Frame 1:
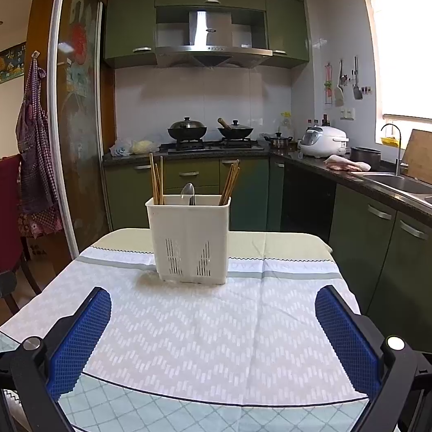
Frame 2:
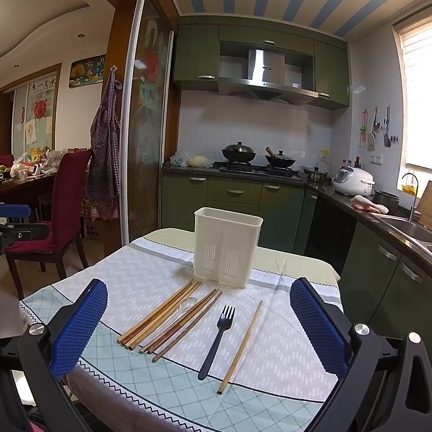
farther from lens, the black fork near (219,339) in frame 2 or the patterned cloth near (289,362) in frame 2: black fork
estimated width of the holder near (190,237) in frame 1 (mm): 135
